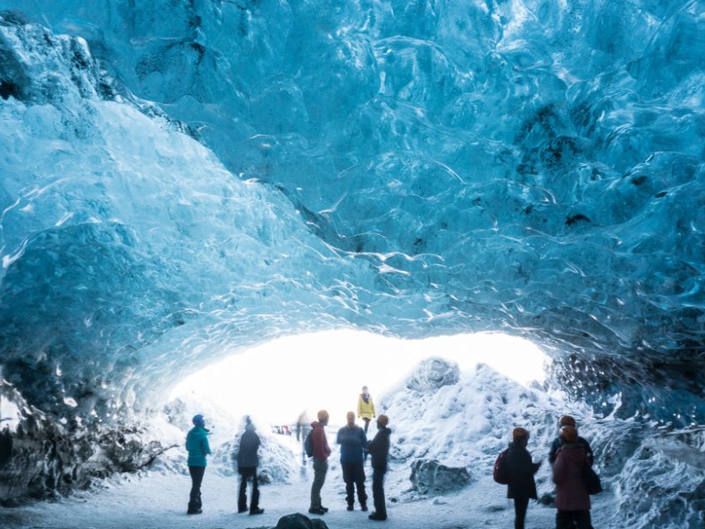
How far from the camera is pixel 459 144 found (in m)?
6.17

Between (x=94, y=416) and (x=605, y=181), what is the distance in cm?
1092

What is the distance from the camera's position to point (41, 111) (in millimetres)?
5582

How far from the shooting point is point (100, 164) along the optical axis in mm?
6369

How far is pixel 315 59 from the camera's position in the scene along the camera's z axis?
17.9 feet

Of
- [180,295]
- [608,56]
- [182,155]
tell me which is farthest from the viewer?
[180,295]

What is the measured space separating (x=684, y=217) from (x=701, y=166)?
754mm

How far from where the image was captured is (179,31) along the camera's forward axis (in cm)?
499

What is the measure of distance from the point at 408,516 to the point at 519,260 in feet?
15.8

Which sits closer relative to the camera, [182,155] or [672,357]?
[182,155]

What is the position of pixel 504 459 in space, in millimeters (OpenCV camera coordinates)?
(1816, 2328, 5910)

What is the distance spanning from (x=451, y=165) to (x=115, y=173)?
14.4 ft

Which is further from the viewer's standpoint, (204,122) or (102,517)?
(102,517)

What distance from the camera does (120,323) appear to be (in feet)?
30.8

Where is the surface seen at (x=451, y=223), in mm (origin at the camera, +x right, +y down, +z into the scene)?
(1453, -600, 7315)

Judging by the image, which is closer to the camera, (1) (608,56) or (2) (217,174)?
(1) (608,56)

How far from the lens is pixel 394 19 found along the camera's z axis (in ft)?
17.3

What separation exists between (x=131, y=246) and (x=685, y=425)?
962cm

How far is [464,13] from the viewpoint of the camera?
17.3ft

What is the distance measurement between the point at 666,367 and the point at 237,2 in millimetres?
8817

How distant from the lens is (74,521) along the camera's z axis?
6.77m

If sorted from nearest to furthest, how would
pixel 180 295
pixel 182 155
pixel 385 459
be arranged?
pixel 182 155, pixel 385 459, pixel 180 295

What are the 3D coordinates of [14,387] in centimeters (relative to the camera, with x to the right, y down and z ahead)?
(-578, 211, 846)
